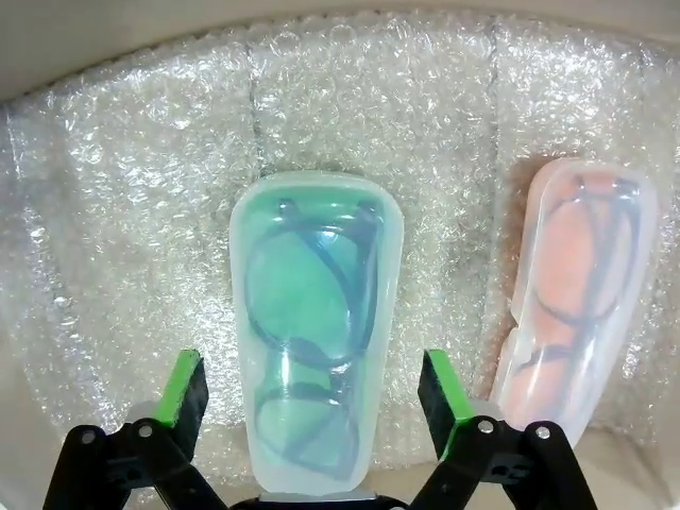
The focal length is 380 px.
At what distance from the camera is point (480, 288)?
0.164 m

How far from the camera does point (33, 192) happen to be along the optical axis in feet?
0.459

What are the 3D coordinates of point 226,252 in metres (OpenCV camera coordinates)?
(-0.047, -0.004, 0.155)

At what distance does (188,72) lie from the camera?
12.2 centimetres

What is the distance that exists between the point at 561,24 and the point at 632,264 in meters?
0.102

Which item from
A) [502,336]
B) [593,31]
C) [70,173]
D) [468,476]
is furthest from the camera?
[502,336]

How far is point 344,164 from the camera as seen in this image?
14.2cm

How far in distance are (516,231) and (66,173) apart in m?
0.200

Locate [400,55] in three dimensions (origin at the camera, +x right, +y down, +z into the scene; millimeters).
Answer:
(21, -74, 124)

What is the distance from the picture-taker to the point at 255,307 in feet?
0.461

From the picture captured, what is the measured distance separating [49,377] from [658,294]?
0.327m

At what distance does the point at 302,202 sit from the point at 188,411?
7.9cm

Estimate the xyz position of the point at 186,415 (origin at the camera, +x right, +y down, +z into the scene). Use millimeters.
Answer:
(-48, 48, 107)

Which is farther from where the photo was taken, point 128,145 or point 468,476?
point 128,145

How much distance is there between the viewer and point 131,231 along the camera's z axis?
15.0cm

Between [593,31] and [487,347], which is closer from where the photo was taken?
[593,31]

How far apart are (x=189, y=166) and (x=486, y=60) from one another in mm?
121

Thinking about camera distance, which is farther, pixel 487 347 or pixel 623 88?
pixel 487 347

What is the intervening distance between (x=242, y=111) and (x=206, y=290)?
0.256 feet

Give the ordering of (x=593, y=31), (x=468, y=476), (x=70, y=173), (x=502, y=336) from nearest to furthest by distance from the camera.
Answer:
(x=468, y=476), (x=593, y=31), (x=70, y=173), (x=502, y=336)

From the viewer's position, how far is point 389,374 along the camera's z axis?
0.183 m

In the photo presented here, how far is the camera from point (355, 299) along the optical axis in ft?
0.459

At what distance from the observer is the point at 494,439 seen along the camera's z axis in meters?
0.089
